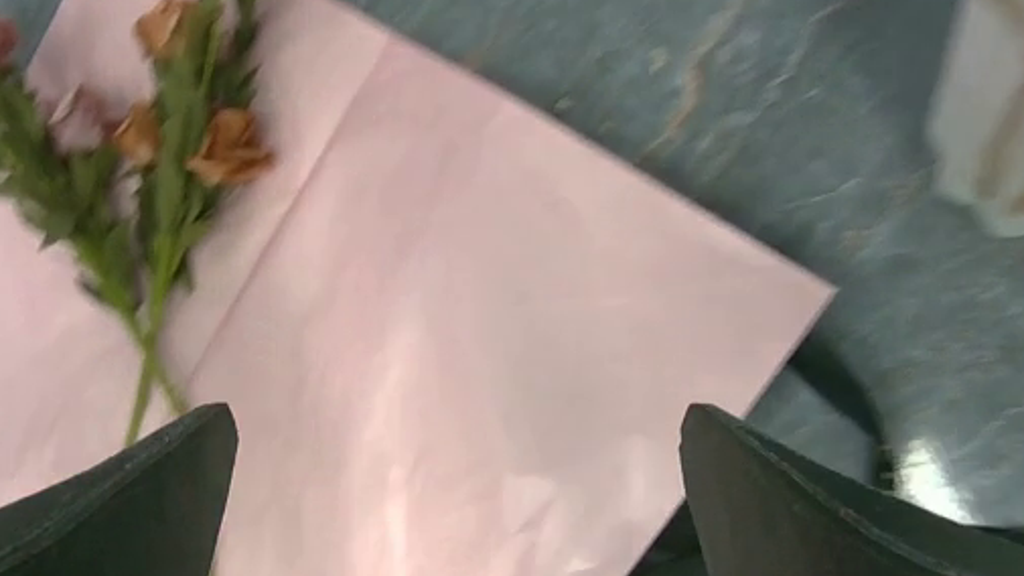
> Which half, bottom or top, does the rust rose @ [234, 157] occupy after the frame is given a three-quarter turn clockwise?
bottom
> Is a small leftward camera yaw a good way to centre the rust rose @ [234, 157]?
yes
